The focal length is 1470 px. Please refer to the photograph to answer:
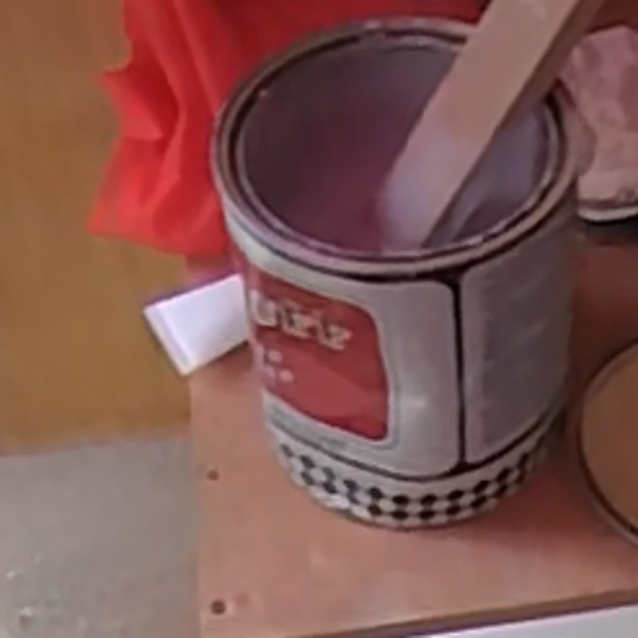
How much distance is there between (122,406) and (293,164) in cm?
47.9

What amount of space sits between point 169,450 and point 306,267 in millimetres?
925

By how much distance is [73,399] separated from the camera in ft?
3.89

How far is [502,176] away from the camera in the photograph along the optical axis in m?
0.72

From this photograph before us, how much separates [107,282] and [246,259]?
472mm

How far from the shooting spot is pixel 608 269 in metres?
0.88

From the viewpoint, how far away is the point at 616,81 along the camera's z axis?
95.2cm

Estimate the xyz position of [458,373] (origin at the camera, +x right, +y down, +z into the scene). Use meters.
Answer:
(0.065, 0.025, 0.687)

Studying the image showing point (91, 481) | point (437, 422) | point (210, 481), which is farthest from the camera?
point (91, 481)

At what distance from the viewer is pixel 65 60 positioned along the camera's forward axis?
3.319 feet

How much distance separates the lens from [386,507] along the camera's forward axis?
0.77 meters

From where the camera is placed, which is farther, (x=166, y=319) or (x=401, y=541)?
(x=166, y=319)

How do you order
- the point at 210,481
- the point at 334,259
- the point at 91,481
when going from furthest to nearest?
the point at 91,481 > the point at 210,481 > the point at 334,259

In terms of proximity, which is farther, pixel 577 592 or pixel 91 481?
pixel 91 481

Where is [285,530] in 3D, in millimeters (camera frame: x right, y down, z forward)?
(-17, 112, 790)

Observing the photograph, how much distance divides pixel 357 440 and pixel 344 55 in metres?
0.20

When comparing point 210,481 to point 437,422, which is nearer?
point 437,422

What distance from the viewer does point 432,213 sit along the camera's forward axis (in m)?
0.73

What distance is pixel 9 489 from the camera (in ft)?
5.29

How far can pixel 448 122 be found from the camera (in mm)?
732

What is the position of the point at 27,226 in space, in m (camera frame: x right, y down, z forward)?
(-0.216, -0.069, 1.106)

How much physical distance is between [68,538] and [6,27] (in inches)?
28.85

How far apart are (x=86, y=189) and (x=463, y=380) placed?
0.47 m
